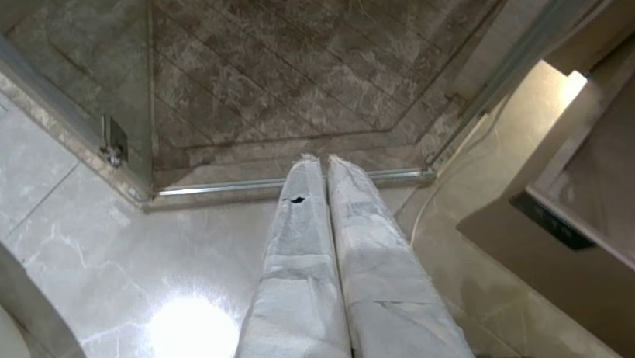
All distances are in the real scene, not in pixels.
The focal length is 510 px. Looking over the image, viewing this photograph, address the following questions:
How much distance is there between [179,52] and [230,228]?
420mm

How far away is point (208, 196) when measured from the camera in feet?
3.363

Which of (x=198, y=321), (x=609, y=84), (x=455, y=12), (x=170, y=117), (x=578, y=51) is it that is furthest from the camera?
(x=455, y=12)

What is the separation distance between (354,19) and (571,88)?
513 mm

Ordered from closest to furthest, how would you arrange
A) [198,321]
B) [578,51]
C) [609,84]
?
[609,84]
[578,51]
[198,321]

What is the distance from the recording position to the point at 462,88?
1080mm

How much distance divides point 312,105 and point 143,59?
1.232 feet

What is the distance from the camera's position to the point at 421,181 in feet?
3.532

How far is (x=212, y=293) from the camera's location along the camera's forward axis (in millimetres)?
1007

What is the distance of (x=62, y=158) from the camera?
106.7 cm

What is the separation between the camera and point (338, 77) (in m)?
1.138

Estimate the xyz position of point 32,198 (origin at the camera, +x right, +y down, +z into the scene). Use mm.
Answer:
(-610, 43, 1037)

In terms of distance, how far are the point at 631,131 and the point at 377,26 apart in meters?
0.558

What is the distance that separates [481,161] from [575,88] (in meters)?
0.288

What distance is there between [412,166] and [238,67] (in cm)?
43.7

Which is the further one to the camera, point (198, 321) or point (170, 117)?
point (170, 117)

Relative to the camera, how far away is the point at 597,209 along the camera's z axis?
832mm

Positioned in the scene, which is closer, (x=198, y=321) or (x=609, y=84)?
(x=609, y=84)

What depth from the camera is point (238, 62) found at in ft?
3.722

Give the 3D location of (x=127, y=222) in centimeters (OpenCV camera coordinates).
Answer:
(-40.2, 9.4, 103.6)

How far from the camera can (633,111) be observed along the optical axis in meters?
0.875

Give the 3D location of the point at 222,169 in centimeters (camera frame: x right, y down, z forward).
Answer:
(-20.4, -1.7, 105.9)

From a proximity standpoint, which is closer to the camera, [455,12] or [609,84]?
[609,84]
